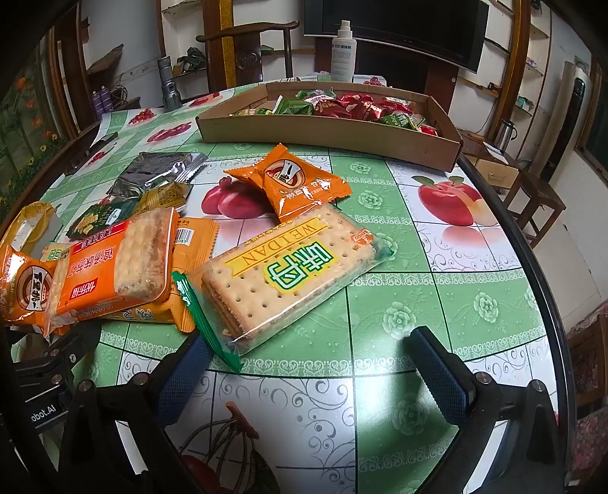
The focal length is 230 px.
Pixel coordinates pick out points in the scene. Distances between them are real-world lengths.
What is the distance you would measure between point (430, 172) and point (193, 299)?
9.51 inches

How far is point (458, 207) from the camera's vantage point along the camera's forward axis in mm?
177

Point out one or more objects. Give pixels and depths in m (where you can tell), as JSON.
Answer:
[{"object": "orange soda-cracker pack", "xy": [110, 274], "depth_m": 0.088}, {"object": "cracker pack", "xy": [283, 276], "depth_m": 0.110}, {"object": "table", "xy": [456, 304], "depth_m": 0.123}, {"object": "white spray bottle", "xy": [343, 53]}, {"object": "small orange packet", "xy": [300, 182], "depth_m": 0.169}, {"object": "cardboard tray", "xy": [327, 133], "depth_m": 0.209}]

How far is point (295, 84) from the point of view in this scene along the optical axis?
1.082 ft

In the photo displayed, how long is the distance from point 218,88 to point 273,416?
1.596m

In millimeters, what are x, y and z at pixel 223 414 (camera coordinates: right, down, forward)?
(-41, 72, 88)

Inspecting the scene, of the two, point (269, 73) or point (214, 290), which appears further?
point (269, 73)

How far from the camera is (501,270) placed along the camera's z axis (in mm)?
137

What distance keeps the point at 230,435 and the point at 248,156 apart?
239 millimetres

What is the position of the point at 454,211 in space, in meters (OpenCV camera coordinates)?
(0.127, -0.044, 0.174)

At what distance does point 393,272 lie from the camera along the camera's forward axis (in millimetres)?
137

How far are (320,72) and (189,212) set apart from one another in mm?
1522

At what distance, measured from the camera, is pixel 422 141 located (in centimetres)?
18.4

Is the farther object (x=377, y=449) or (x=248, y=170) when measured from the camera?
(x=248, y=170)

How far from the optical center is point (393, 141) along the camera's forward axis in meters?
0.195

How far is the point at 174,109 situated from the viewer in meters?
0.409

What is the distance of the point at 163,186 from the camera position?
15.2cm

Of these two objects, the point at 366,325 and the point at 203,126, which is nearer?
the point at 366,325
